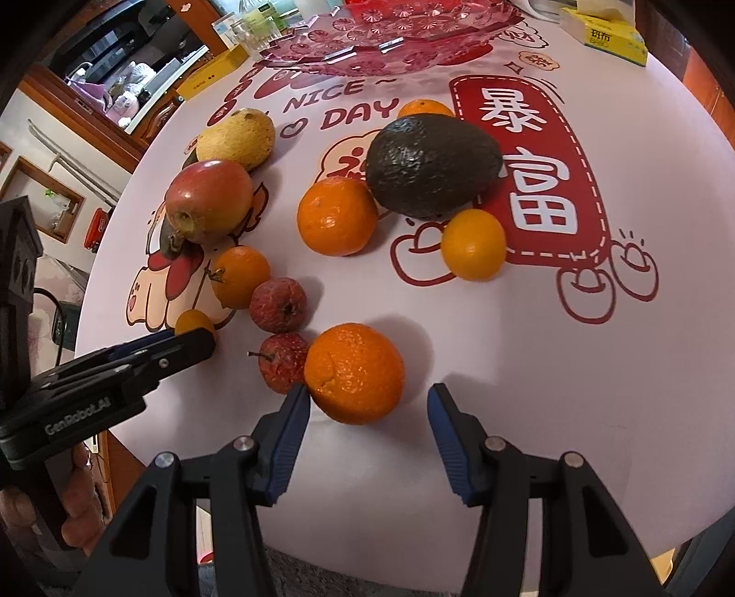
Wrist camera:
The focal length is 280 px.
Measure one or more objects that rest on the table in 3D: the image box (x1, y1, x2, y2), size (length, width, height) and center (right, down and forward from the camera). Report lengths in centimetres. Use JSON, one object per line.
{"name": "dark green avocado", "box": [365, 113, 503, 219], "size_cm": [6.9, 4.7, 5.0], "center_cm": [3.7, -6.3, 13.4]}
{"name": "orange fruit", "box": [441, 208, 507, 281], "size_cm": [3.2, 3.0, 2.8], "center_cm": [5.1, -2.3, 12.9]}
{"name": "orange fruit", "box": [297, 177, 378, 256], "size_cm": [4.0, 3.7, 3.6], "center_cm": [-1.3, -4.0, 15.0]}
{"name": "small red fruit", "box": [249, 277, 307, 333], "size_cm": [2.8, 2.6, 2.6], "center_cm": [-4.6, 0.6, 15.1]}

